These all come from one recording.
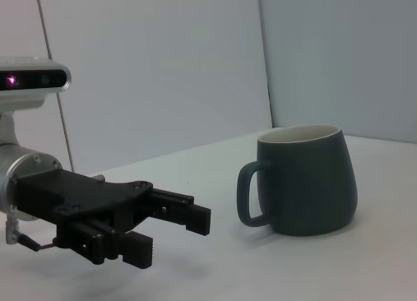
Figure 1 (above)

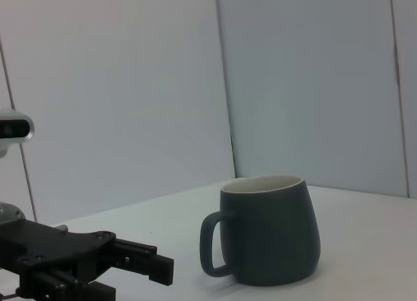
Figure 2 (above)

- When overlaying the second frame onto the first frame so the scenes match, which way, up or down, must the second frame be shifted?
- up
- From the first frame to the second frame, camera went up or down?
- up
